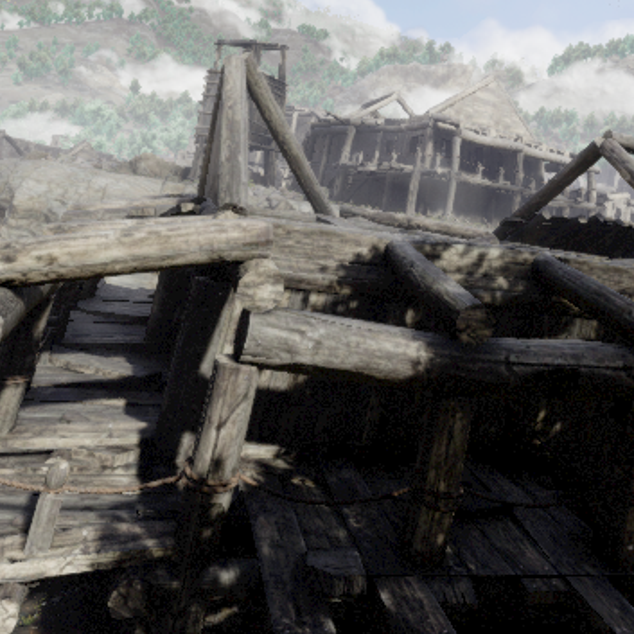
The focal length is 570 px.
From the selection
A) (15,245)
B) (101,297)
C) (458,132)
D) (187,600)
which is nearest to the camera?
(15,245)

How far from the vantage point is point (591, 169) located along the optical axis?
33282 millimetres

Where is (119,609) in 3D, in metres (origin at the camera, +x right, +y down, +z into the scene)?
(-1.66, 2.38, 5.31)

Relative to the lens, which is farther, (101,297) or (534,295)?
(101,297)

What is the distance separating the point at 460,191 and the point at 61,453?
90.7ft

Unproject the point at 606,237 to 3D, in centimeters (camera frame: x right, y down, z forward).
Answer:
(882, -251, 1738)

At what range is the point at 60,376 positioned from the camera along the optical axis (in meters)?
9.65

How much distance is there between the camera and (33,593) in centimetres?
909

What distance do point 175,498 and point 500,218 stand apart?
30.2 m

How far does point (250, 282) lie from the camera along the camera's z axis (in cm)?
525

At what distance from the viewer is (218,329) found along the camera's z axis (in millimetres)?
7447

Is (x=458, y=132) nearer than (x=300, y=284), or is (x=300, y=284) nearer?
(x=300, y=284)

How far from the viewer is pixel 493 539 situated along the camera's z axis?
683 cm

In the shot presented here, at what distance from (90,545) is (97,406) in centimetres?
370

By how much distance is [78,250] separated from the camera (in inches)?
199

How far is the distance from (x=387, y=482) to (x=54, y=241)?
4931 millimetres

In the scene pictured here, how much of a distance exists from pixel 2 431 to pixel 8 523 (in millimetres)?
1780

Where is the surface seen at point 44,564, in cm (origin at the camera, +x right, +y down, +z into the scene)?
(-229, 201, 524)

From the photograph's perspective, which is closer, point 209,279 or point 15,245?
point 15,245

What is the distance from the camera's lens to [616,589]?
6.40 m

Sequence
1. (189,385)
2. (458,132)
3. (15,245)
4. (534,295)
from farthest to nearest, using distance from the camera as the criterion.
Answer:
1. (458,132)
2. (534,295)
3. (189,385)
4. (15,245)

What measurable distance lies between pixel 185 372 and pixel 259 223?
106 inches

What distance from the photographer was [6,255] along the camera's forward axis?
4903mm
